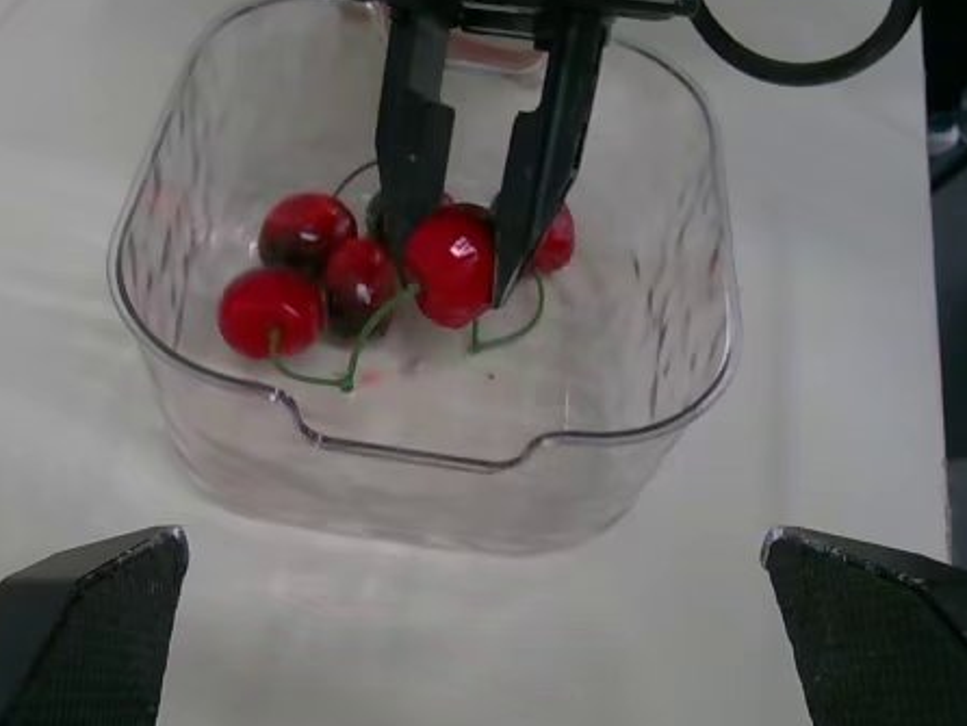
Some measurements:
Which of the two, the cherry at [269, 306] or the green stem at [499, 341], is further from the camera?
=> the green stem
How wide is the cherry at [269, 306], for grasping purposes?
=> roughly 30 mm
